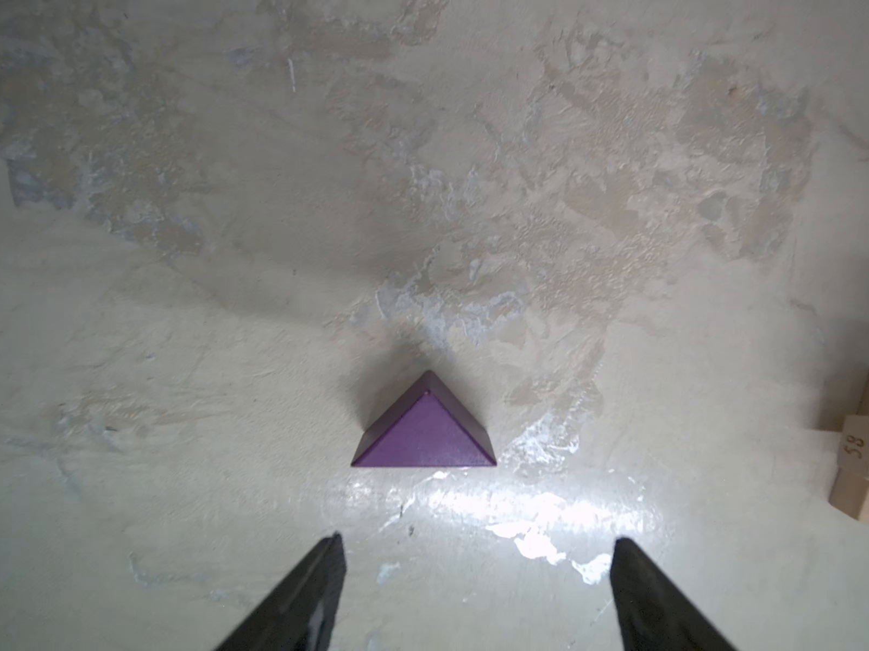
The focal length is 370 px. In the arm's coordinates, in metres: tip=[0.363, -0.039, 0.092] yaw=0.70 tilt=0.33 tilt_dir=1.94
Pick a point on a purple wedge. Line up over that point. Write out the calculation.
Purple wedge: at (426, 434)
Where the gripper would land: (460, 432)
Offset right in the image ≈ -0.013 m
Offset up in the image ≈ 0.000 m
Image right, in the arm's axes = (cos(yaw), sin(yaw)) = (cos(0.70), sin(0.70)) = (0.765, 0.644)
Image up, in the arm's axes = (-sin(yaw), cos(yaw)) = (-0.644, 0.765)
Move = offset right · image right + offset up · image up = -0.013 · (0.765, 0.644) + 0.000 · (-0.644, 0.765) = (-0.010, -0.008) m
Target = tip + move = (0.363, -0.039) + (-0.010, -0.008) = (0.353, -0.047) m
Distance to move = √((-0.010)² + (-0.008)²) = 0.013 m
Lined up already (within 0.02 m)? 0.013 < 0.02, so yes
